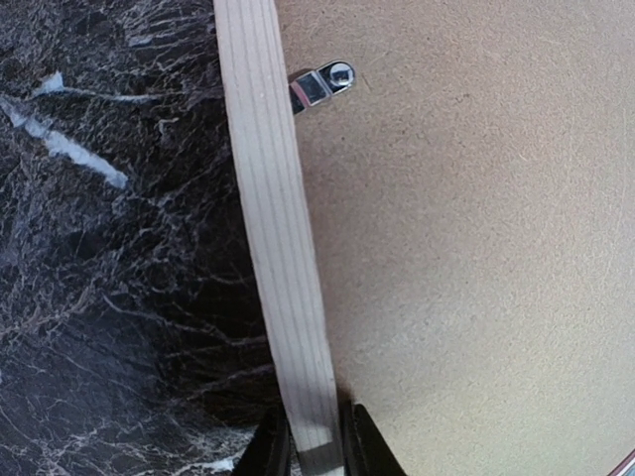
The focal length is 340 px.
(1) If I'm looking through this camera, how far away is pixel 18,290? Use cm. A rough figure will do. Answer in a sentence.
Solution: From the lens, pixel 18,290 is about 8 cm away.
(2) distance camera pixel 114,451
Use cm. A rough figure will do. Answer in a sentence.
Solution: From where the picture was taken, pixel 114,451 is about 9 cm away.
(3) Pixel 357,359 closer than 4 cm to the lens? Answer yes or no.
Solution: no
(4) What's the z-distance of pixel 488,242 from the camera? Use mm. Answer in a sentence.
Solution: Pixel 488,242 appears at a camera distance of 101 mm.
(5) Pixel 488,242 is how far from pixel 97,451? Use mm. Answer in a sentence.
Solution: The vector from pixel 97,451 to pixel 488,242 has a length of 159 mm.
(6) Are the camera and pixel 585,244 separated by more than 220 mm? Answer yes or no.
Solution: no
